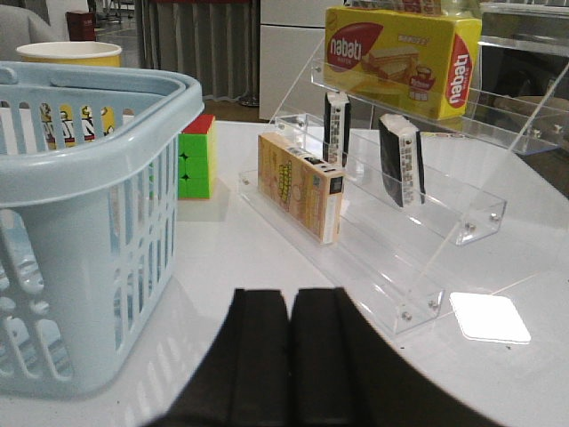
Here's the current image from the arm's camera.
Which of the pale blue basket at (81,170) and the yellow Nabati box at (400,58) is at the front, depth-wise? The pale blue basket
What is the depth value of the white counter at (232,258)? 461 mm
Depth difference? the point at (541,395) vs. the point at (68,257). 88 mm
How far back from the lens is the point at (518,378)? 333 mm
